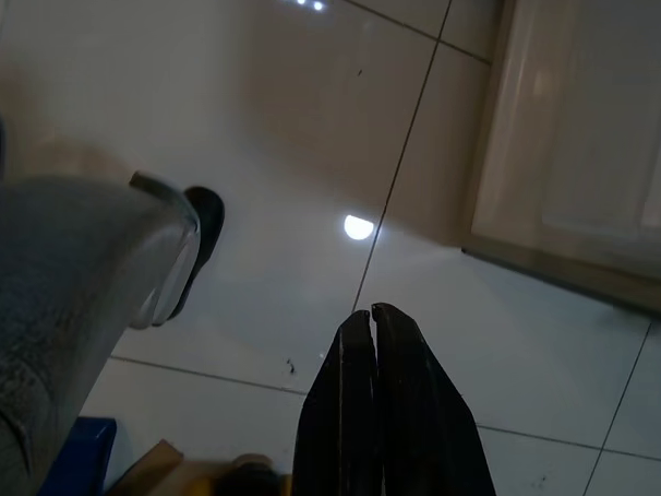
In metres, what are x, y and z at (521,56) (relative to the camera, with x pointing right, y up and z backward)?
(0.250, 0.250, -0.572)

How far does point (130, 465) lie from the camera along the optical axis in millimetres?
674

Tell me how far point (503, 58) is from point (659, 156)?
1.010 feet

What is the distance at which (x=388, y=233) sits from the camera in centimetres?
68.3

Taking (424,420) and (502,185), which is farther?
(502,185)

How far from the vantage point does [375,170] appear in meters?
0.663

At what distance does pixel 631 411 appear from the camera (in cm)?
85.6

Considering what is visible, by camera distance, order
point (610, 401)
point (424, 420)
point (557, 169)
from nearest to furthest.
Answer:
1. point (424, 420)
2. point (557, 169)
3. point (610, 401)

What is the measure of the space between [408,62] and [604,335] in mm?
617

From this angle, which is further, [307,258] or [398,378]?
[307,258]

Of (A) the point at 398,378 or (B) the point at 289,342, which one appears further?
(B) the point at 289,342

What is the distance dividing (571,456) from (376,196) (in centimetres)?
63.7

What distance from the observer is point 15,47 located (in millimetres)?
562

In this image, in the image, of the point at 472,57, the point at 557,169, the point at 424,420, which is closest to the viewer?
the point at 424,420

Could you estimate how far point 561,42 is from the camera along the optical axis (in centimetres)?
50.7

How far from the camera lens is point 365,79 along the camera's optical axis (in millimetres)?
638

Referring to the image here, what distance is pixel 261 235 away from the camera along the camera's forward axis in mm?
654

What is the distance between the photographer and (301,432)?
0.239 ft

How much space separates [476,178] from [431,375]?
0.600m

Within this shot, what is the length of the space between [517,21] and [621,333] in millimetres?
606

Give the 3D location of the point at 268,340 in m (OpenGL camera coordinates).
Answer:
(-0.094, -0.141, -0.680)

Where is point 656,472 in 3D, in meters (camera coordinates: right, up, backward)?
(0.652, -0.448, -0.886)

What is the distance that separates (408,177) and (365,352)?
61.1cm
